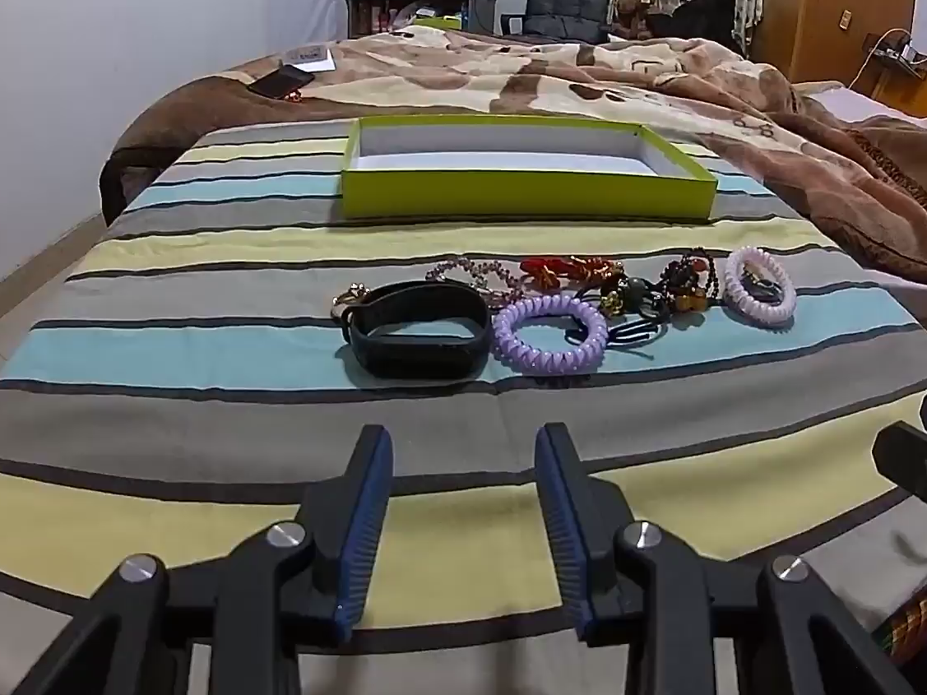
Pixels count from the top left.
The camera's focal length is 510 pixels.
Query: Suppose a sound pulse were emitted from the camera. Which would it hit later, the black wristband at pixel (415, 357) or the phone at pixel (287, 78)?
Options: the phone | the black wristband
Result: the phone
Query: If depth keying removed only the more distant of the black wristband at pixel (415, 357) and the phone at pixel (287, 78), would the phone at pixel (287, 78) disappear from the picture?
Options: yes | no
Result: yes
